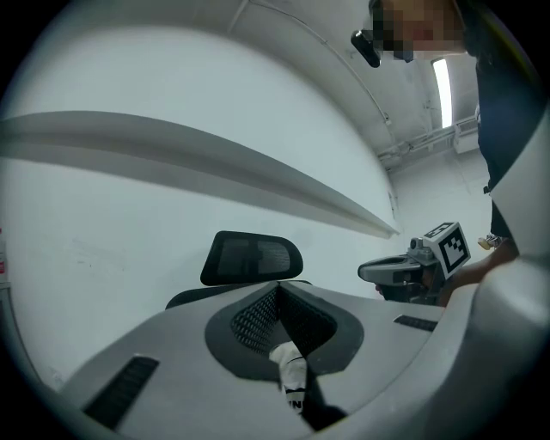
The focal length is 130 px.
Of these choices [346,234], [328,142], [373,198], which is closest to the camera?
[328,142]

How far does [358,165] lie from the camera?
102.7 centimetres

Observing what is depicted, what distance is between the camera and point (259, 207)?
0.560 meters

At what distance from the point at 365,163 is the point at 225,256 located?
5.233ft

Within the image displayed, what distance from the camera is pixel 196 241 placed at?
0.389 metres

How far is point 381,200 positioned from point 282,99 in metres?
1.539

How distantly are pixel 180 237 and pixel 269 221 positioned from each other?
0.353 m

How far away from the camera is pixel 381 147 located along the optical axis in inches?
72.49

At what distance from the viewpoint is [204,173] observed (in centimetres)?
44.4

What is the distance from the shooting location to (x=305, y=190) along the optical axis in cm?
70.1

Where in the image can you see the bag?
(291,372)

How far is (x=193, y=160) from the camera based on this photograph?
41.8cm

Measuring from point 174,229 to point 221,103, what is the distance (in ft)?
1.520

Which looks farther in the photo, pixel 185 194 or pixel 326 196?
pixel 326 196

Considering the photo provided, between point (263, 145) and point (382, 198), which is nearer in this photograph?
point (263, 145)

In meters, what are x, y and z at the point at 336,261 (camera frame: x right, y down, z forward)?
(0.404, 0.279, 0.796)

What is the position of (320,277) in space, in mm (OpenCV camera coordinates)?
(258, 327, 683)

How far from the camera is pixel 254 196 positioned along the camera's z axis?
1.834ft
